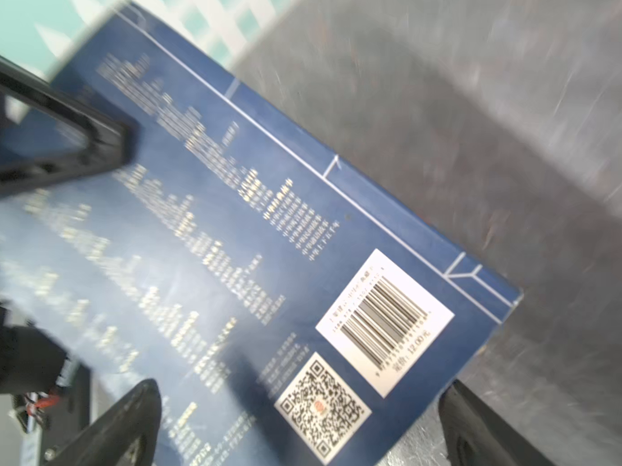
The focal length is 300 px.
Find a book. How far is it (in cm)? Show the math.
Position in the image: (250, 250)
Edges: (70, 184), (403, 435)
Size in pixels = √((403 − 70)² + (435 − 184)²) = 417 px
True size ≈ 15.9 cm
Depth = focal length × true size / size in pixels = 300 × 15.9 / 417 = 11.4 cm
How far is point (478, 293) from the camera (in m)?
0.092
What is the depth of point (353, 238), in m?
0.103
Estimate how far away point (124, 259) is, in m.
0.125
